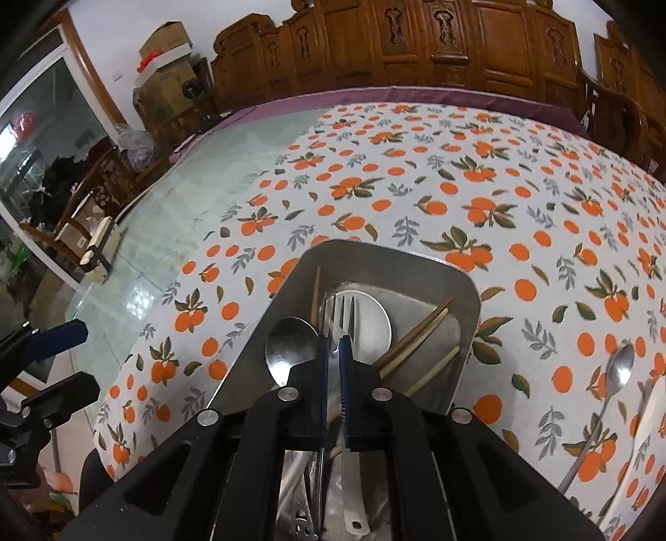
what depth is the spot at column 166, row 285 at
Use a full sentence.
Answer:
The z-distance from the camera to the spot at column 166, row 285 is 311 mm.
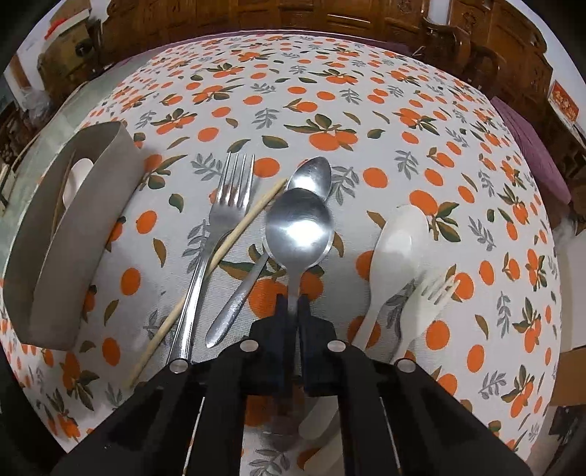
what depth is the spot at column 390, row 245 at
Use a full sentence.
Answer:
The z-distance from the camera to the spot at column 390, row 245 is 131 mm.
